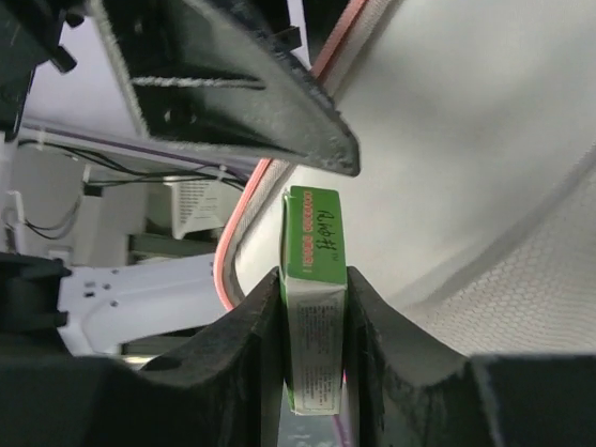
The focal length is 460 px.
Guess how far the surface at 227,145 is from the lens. 15.4 centimetres
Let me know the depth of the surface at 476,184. 15.9 centimetres
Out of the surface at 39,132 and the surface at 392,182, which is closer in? the surface at 392,182
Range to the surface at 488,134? 14.8 centimetres
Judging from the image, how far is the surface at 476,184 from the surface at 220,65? 9.4 centimetres
